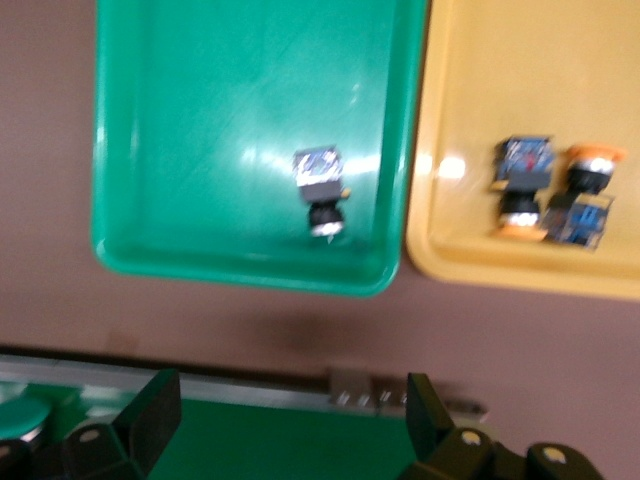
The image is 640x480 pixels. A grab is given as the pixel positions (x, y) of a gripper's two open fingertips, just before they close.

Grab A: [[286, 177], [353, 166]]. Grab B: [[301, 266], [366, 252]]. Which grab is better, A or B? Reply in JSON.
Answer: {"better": "A", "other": "misses"}

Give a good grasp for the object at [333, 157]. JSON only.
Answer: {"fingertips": [[290, 201], [358, 183]]}

